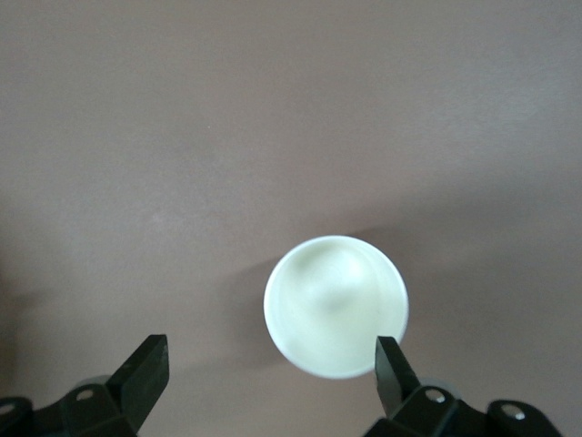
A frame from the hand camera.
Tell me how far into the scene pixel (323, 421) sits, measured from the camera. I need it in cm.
27.3 centimetres

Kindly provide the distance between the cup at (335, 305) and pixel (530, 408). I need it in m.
0.170 metres

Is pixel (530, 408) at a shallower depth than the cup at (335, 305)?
yes

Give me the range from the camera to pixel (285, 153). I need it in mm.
271 millimetres

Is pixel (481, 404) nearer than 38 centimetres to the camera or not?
yes

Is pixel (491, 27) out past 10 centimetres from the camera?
yes

